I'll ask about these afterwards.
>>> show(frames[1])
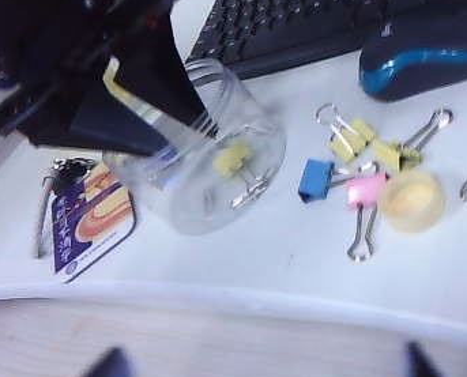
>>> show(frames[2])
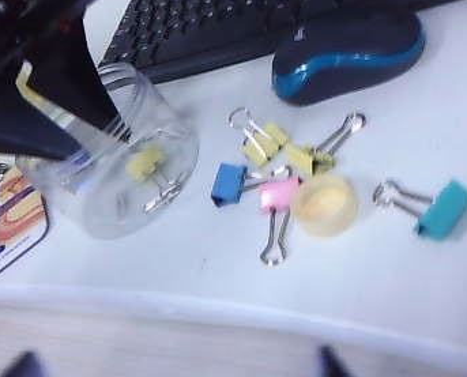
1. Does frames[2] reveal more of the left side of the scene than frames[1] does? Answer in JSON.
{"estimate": "no"}
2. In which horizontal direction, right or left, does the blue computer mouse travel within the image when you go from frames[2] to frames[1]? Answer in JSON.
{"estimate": "right"}
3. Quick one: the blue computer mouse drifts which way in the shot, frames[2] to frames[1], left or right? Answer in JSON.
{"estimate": "right"}
